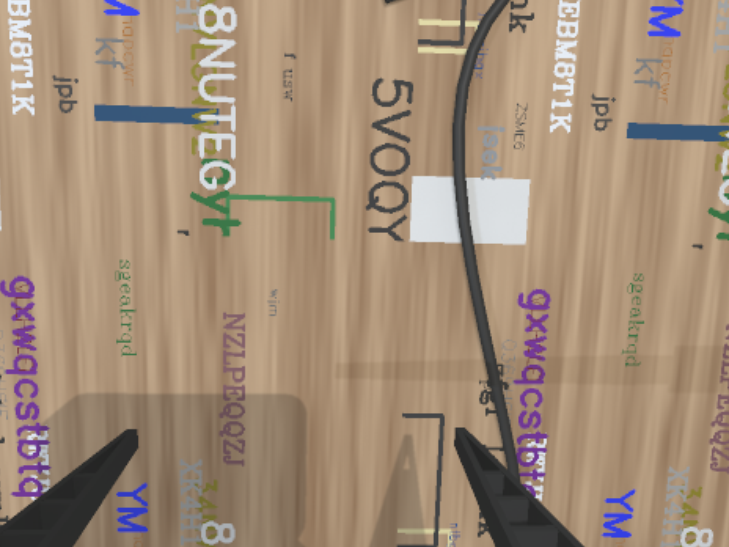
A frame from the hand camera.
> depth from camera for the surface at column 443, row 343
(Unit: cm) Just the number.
22.3
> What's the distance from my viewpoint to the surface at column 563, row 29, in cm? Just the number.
21.3
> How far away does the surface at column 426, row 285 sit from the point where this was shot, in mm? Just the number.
221
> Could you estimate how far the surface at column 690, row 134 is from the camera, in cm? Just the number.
22.0
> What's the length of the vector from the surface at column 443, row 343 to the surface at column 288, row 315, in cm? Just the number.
5.7
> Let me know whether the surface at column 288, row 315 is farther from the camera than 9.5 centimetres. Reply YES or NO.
YES
